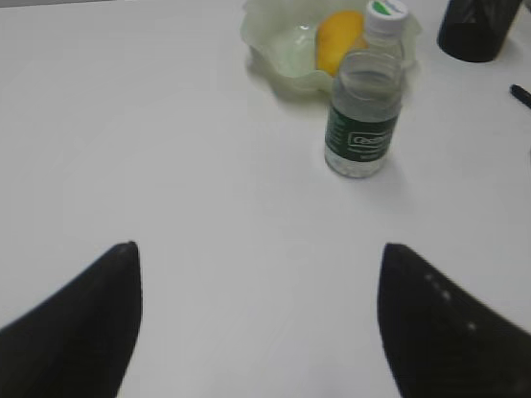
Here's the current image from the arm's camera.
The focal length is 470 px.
how far sideways is the bottle at (365, 105) from the tool tip
Measure in centimeters. A rough figure will do. -> right by 9 centimeters
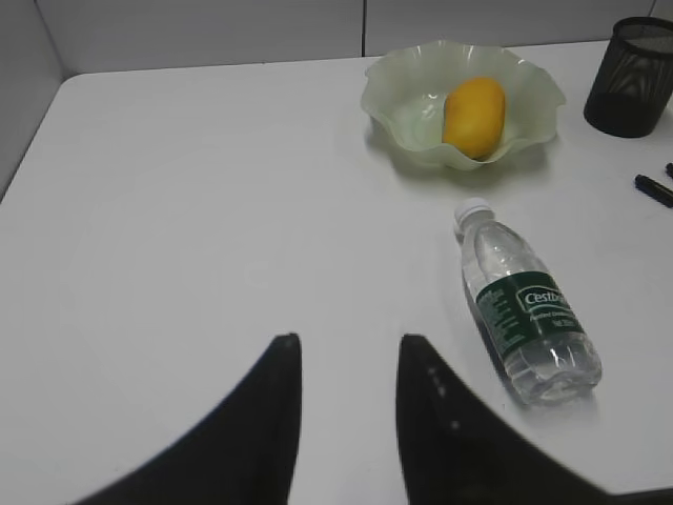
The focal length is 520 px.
how far sideways is the bottle at (548, 355) from the tool tip
Measure in centimeters. A rough figure will do. -> right by 13 centimeters
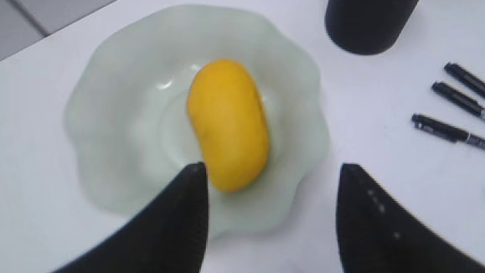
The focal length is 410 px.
how far sideways is the ruffled pale green translucent dish at (130, 131) from the tool tip
Measure in centimeters. A rough figure will do. -> left by 12 centimeters
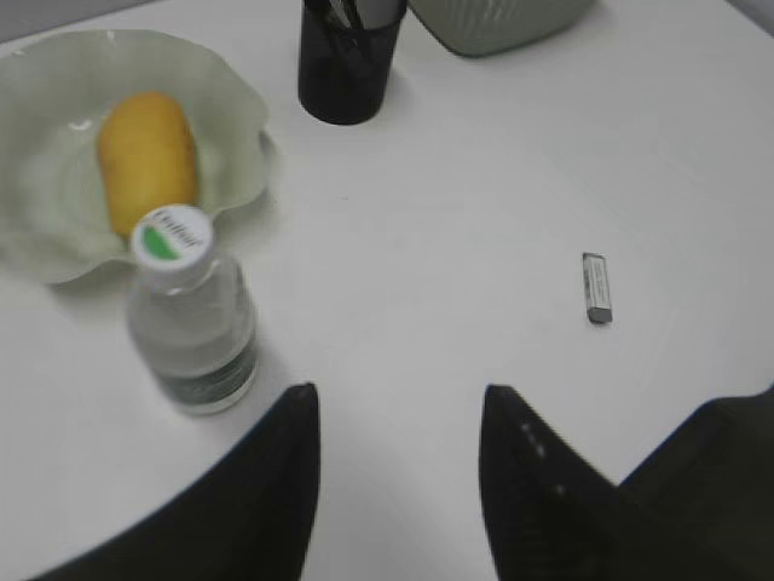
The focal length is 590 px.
how far sideways is the ruffled pale green translucent dish at (63, 84) from the tool tip
Measure in centimeters. A rough figure will do. -> left by 25 centimeters
